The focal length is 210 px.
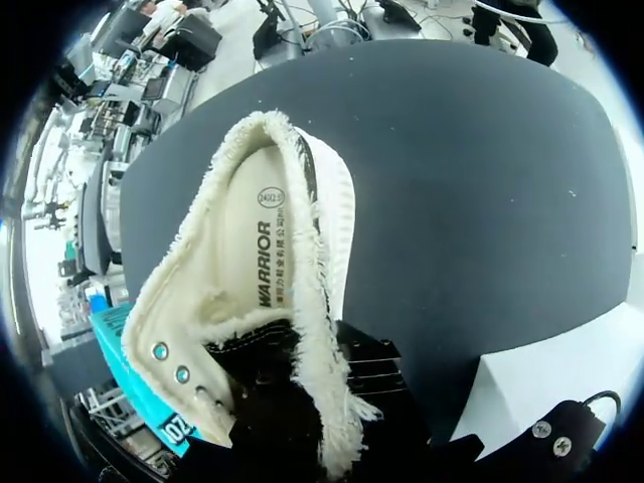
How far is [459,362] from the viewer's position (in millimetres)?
172

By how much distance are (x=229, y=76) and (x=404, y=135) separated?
1703mm

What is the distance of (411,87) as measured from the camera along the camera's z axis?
16.1cm

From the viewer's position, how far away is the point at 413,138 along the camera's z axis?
0.169 metres

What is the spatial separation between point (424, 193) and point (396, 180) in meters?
0.027

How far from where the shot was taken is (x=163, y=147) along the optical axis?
28.7 cm

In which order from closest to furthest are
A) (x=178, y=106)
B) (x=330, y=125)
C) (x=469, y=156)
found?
(x=469, y=156), (x=330, y=125), (x=178, y=106)

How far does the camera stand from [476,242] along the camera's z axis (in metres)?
0.160

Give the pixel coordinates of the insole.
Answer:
(264,253)

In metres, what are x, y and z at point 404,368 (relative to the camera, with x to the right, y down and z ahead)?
(0.082, 0.130, 0.191)

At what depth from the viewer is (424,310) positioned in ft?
0.595

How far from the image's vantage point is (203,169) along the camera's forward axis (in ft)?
0.811

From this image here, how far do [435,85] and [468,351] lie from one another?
11.11 inches

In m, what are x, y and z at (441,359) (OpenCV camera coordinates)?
(0.119, 0.118, 0.178)

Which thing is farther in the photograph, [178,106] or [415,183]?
[178,106]

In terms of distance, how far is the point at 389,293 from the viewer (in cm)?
19.0

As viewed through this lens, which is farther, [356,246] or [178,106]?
[178,106]

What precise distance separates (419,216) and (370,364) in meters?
0.140
